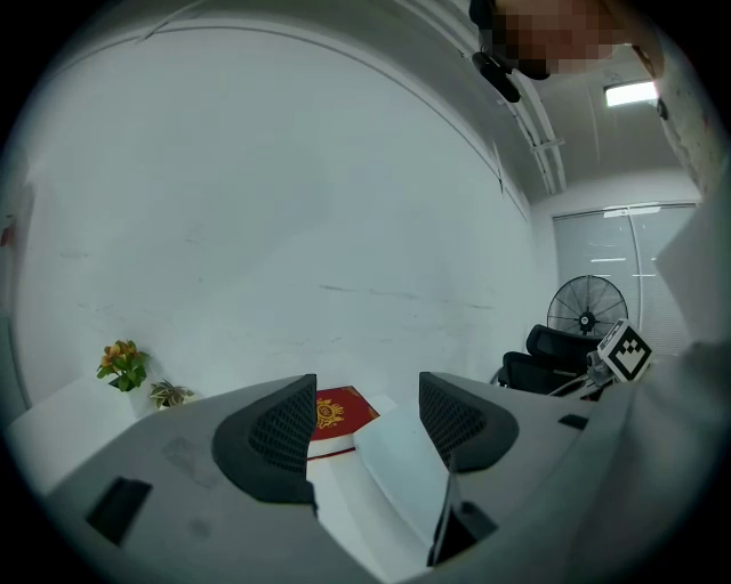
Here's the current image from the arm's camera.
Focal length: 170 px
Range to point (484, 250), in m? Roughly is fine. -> Depth: 0.84 m.
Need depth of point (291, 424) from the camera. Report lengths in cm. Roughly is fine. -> Estimated at 6 cm.
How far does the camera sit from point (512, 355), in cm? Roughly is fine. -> Close to 58 cm.
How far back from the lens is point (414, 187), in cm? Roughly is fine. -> I'd estimate 56 cm.
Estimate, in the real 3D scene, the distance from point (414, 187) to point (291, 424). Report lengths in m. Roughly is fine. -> Looks like 0.70 m.
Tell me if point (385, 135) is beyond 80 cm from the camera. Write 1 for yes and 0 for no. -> 0
